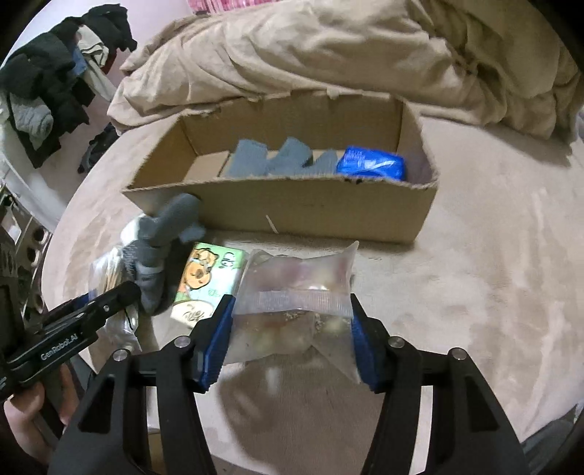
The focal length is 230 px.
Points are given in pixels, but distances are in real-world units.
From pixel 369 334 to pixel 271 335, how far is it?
0.05 metres

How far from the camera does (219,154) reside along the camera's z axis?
0.836 ft

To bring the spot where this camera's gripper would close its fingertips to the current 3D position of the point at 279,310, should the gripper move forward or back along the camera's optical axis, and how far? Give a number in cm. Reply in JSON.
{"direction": "back", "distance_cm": 2.9}

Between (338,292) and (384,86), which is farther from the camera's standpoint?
(384,86)

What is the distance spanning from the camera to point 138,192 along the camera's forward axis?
159 mm

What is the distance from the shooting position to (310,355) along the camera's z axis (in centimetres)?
13.6

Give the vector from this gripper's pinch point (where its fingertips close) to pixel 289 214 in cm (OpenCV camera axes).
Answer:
(0.0, -5.4, 2.3)

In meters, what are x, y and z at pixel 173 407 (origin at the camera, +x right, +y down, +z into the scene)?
(-0.032, 0.046, 0.043)

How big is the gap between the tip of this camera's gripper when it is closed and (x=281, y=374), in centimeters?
5.5

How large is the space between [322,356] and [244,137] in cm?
23.0

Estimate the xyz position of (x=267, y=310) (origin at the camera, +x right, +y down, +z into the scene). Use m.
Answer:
(-0.010, 0.033, 0.100)

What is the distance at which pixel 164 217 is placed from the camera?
0.446 ft

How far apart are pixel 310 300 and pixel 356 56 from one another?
0.32 m

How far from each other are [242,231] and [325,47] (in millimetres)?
282

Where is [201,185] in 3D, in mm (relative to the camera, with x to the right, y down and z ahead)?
(-57, -36, 138)

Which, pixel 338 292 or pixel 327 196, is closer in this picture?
pixel 338 292

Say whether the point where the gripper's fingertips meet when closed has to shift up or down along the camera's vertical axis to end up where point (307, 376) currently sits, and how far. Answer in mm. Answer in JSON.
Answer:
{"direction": "down", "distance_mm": 54}

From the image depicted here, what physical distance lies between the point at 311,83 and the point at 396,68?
12.9cm

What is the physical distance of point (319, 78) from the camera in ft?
0.89

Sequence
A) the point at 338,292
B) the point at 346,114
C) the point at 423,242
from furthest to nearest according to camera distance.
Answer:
the point at 346,114
the point at 423,242
the point at 338,292

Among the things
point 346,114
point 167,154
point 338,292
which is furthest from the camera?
point 167,154

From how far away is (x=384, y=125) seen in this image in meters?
0.19

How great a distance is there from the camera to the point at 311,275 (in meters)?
0.11

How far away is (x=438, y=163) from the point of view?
7.94 inches

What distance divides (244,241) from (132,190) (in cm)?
11.3

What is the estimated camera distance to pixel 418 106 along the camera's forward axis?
0.828 feet

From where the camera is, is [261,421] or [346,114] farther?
[346,114]
